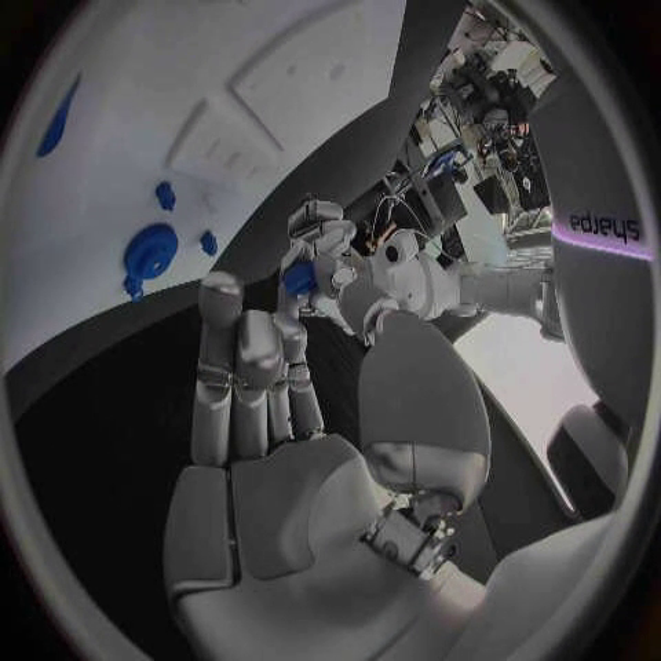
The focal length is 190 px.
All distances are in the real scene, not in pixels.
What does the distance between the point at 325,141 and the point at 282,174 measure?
72mm

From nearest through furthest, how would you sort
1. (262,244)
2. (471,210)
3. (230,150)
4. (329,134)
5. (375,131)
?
(230,150), (329,134), (375,131), (262,244), (471,210)

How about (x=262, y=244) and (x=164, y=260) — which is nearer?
(x=164, y=260)

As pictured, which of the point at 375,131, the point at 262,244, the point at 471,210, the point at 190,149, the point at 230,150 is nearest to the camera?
the point at 190,149

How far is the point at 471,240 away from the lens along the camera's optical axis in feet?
7.34

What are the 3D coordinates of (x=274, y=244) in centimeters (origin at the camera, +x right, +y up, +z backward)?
(-13.6, 18.3, -46.6)

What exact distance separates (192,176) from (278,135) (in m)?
0.09

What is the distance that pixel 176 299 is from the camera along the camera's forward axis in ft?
0.93

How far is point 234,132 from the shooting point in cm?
10.9

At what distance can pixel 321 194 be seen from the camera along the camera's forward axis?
1.267 feet

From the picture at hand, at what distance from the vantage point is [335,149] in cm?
24.5

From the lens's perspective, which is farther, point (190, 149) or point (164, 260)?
point (164, 260)

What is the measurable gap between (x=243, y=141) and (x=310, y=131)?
0.09 meters

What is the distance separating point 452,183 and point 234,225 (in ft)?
4.60

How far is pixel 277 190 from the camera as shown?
254 mm

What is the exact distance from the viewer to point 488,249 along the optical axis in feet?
6.94

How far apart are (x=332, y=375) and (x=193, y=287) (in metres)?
1.47

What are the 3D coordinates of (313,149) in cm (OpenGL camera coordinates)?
(-1.7, 19.7, -20.8)

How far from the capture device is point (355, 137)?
23.9 centimetres

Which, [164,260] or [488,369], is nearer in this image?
[164,260]

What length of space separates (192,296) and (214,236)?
0.577 feet

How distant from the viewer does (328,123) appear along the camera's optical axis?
0.570ft

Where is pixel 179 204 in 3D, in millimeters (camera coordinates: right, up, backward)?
(-141, 97, -131)
